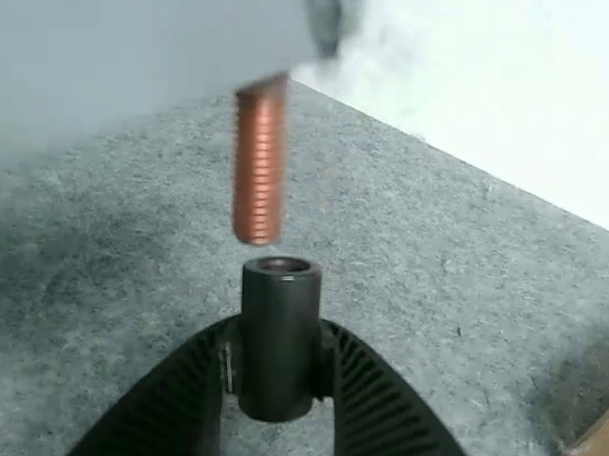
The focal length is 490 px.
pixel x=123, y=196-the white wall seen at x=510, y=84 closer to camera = pixel x=123, y=196
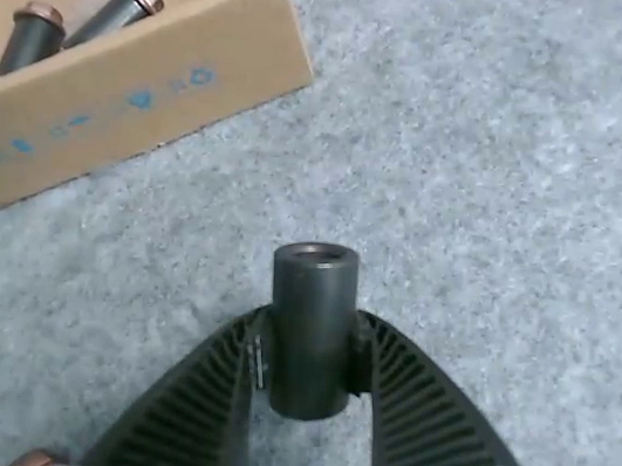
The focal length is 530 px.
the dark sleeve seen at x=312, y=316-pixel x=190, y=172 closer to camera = dark sleeve seen at x=312, y=316
